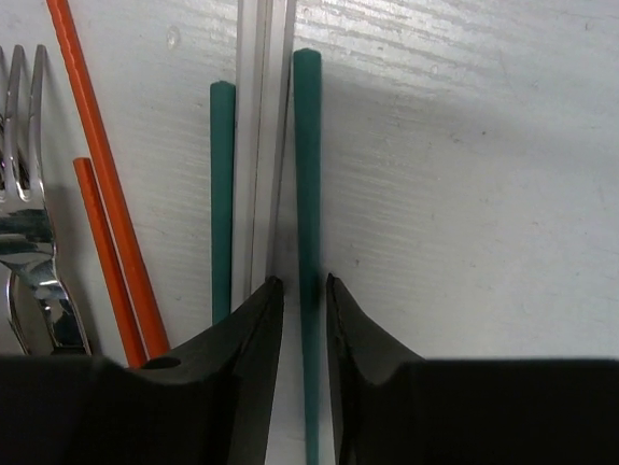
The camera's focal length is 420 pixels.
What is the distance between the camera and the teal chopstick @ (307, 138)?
0.131 m
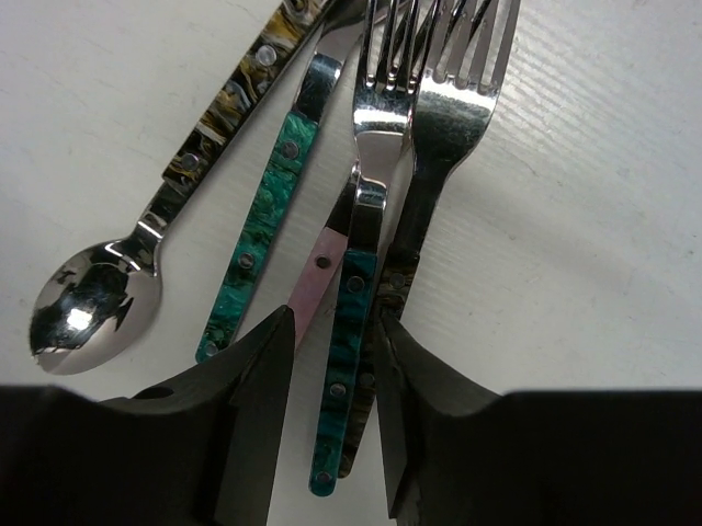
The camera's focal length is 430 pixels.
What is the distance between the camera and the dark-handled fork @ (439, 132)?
0.137 m
